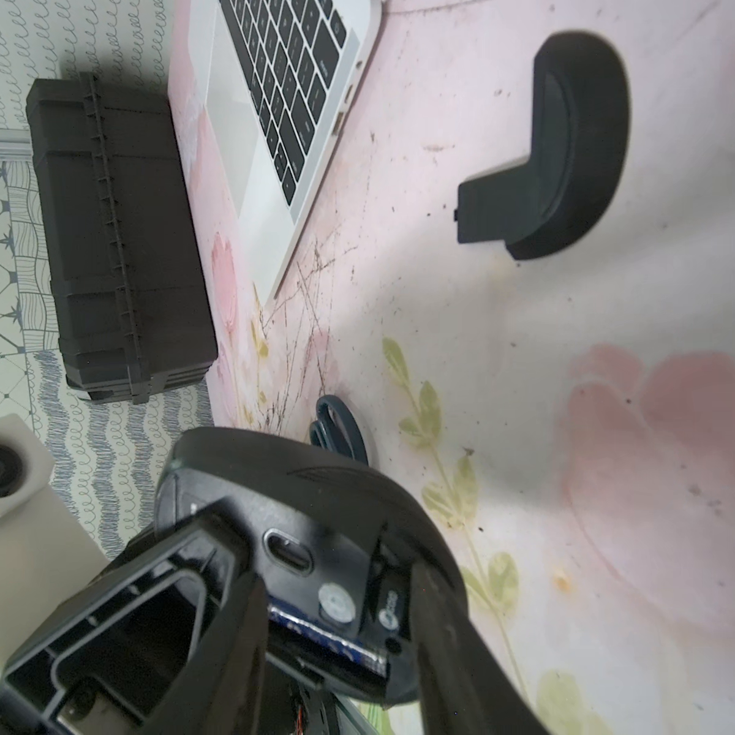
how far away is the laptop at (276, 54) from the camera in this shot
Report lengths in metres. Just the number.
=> 0.250
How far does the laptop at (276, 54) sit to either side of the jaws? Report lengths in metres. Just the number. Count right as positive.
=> -0.038
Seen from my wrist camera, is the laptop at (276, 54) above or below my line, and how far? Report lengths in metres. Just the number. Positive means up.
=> +0.131
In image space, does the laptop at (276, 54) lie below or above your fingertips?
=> above
